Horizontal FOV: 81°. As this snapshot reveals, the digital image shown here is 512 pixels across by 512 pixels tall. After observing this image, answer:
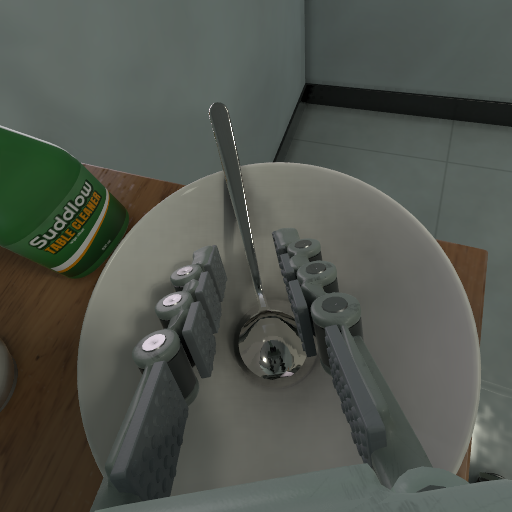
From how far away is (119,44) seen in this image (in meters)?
0.42

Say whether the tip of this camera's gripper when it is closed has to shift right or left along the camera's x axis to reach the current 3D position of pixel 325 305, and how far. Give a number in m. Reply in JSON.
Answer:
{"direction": "right", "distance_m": 0.024}

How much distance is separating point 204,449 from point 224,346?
2.70 inches

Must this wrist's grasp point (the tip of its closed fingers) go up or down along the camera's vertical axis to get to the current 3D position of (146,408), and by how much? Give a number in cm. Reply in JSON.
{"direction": "down", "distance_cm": 3.0}

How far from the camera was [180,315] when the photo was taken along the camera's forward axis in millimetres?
108

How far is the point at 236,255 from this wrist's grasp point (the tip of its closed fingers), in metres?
0.06

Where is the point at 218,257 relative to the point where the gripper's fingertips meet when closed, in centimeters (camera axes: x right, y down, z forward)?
(-1.7, -0.7, 1.2)

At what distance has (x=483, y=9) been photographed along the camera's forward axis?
93.8 cm

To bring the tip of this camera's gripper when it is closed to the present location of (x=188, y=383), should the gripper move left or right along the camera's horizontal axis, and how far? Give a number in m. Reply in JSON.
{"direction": "left", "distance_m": 0.019}

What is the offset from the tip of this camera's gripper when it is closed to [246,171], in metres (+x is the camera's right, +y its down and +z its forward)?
(-0.003, -0.060, 0.036)

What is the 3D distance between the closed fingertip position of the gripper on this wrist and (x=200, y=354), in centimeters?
5.5

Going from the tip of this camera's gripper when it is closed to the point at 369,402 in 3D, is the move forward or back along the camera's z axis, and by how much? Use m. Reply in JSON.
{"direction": "back", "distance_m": 0.087}

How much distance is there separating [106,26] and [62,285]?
349 mm

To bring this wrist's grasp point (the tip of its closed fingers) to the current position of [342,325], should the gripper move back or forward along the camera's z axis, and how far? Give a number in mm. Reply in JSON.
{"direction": "back", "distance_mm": 65}

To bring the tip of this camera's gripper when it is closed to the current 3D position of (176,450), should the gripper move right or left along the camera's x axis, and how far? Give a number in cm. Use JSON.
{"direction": "left", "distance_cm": 1.8}

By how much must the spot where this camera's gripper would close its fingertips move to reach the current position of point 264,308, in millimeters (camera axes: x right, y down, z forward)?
(9, 25, 40)

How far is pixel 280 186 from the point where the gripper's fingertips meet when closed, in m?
0.07

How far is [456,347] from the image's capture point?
13.2cm

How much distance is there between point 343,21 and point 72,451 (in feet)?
4.61

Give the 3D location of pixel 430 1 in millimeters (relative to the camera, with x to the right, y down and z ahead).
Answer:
(559, -815, 964)
